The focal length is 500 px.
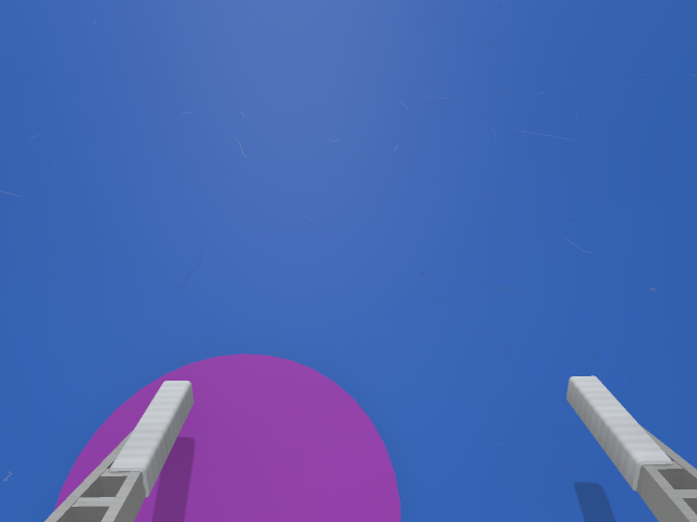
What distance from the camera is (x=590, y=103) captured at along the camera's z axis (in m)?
0.250

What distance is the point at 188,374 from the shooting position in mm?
154

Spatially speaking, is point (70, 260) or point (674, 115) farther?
point (674, 115)

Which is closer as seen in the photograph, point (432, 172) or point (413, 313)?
point (413, 313)

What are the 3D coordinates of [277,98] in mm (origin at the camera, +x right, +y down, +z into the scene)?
(-34, -78, 242)

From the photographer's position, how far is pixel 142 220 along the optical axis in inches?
7.64

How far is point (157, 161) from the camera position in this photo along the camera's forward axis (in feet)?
0.699

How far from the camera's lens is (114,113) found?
230 mm

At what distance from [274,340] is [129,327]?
1.91 inches

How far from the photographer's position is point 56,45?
260 millimetres

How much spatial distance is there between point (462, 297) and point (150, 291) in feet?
0.358

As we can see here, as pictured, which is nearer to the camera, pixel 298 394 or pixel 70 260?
pixel 298 394

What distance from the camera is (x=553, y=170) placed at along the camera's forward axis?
22.0 cm

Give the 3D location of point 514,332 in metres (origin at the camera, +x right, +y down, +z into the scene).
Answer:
(0.057, 0.024, 0.172)

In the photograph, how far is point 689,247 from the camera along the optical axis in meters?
0.197

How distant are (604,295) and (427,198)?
0.248 feet

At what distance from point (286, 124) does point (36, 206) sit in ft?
0.353
